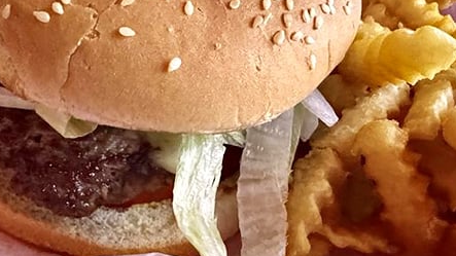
depth reading for the hamburger at (x=134, y=50):
297 millimetres
camera-to-point (x=202, y=196) distance:
327 millimetres
distance camera to the french fry at (x=398, y=183):
311 millimetres
the bottom bun at (x=85, y=228) observed depth:
326 millimetres
range to point (x=216, y=27):
303 millimetres
